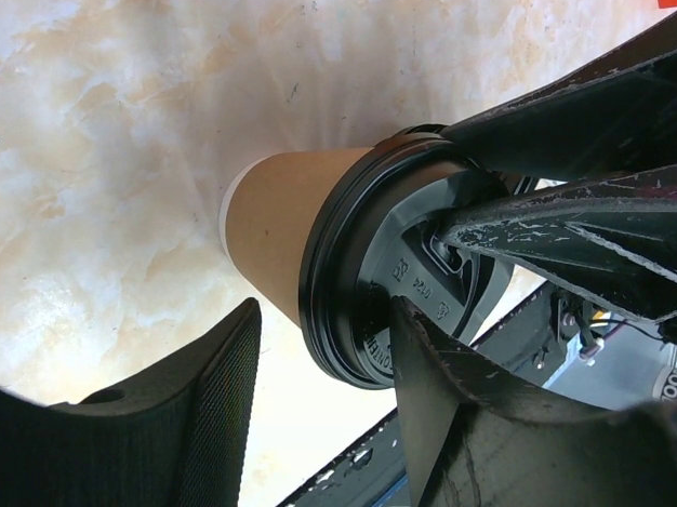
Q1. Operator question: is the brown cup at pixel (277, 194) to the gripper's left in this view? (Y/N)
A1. Y

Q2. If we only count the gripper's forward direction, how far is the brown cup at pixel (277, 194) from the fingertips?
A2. The brown cup at pixel (277, 194): 0.05 meters.

